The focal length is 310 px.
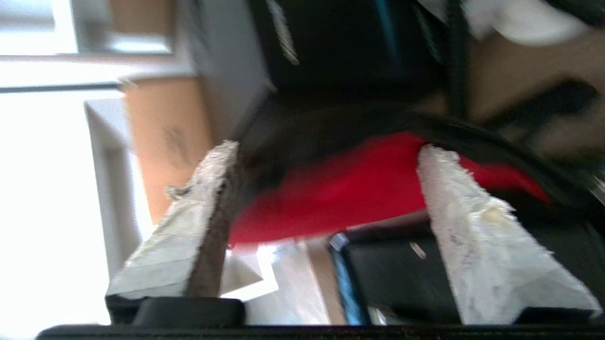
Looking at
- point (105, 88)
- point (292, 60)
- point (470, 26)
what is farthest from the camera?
point (105, 88)

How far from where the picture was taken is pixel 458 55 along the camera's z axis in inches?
13.24

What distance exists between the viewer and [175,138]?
476 millimetres

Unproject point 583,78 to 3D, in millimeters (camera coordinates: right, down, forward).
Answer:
(252, -86, 272)

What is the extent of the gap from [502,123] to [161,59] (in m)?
0.72

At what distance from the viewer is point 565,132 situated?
0.29 metres

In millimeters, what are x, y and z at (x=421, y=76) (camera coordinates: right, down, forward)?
(130, -107, 336)

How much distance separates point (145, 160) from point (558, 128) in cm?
50.7

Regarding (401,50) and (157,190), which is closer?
(401,50)

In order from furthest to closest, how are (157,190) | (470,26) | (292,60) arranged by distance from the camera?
1. (157,190)
2. (470,26)
3. (292,60)

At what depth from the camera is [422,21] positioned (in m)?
0.35

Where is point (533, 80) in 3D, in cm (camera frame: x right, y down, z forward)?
(23.4, -9.5, 30.7)

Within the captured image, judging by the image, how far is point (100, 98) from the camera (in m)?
0.73

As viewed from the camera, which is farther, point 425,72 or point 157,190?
point 157,190

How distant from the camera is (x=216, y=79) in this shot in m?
0.39

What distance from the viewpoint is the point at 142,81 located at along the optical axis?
0.50 m

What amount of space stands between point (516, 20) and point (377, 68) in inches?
5.83

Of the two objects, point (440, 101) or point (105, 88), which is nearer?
point (440, 101)

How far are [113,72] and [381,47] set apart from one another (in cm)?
68.2

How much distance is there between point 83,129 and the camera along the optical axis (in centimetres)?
74.7

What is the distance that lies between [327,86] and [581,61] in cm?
22.9

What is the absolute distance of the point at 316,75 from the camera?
0.897ft

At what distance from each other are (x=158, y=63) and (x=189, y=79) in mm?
292
